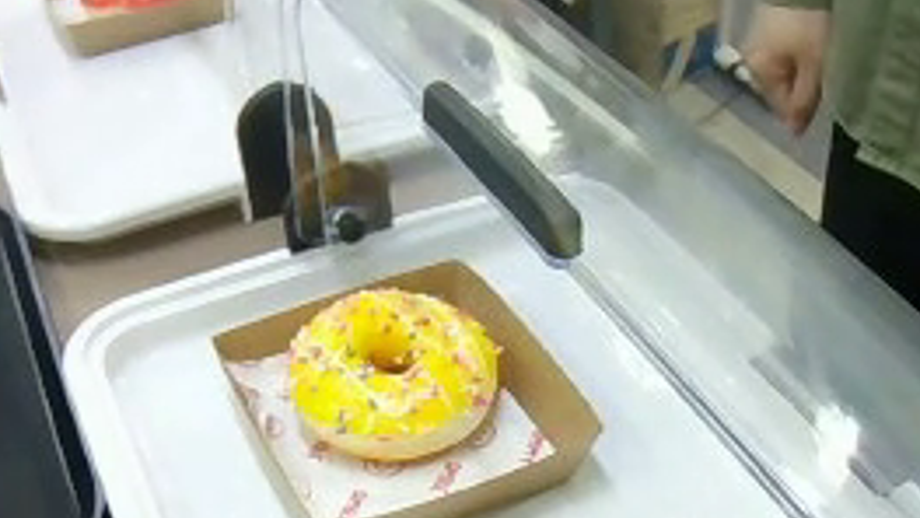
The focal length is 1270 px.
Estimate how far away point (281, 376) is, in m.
0.592
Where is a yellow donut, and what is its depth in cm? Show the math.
Position in the image: (393, 369)
Edge pixels: (292, 374), (494, 374)
Apparent span = 494 - 292 = 202 px
Actual span: about 8.9 cm
Distance = focal length * actual span / apparent span = 1270 * 8.9 / 202 = 56.0 cm
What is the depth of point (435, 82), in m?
0.406
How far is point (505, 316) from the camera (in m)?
0.588
